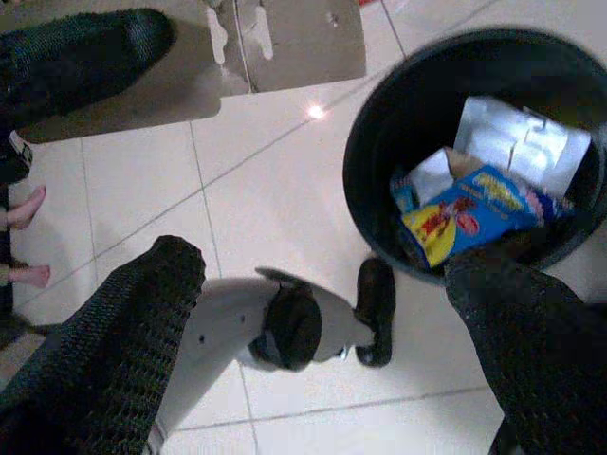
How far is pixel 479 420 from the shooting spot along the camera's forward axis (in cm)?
56.2

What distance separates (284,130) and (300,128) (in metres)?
0.04

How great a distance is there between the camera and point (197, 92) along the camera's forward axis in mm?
185

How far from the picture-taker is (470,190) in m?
0.45

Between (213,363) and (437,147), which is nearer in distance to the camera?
(213,363)

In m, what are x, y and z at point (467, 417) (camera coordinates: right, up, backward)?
(0.248, -0.287, -0.571)

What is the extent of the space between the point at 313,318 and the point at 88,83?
28.5 centimetres

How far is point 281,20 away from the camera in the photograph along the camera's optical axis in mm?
190

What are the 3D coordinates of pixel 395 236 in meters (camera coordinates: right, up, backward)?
(0.120, -0.015, -0.487)

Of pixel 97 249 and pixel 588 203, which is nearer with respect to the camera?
pixel 588 203

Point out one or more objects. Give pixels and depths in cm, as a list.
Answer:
- white paper bag (517, 142): 45.5 cm

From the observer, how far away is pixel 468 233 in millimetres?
418

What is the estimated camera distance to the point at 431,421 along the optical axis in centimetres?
59.9

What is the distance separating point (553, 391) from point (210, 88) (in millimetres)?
177

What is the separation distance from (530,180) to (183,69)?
42.2 cm

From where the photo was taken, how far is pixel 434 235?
438 mm

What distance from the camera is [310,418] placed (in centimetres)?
71.5

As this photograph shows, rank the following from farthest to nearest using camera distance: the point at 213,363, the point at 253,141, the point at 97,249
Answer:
1. the point at 97,249
2. the point at 253,141
3. the point at 213,363
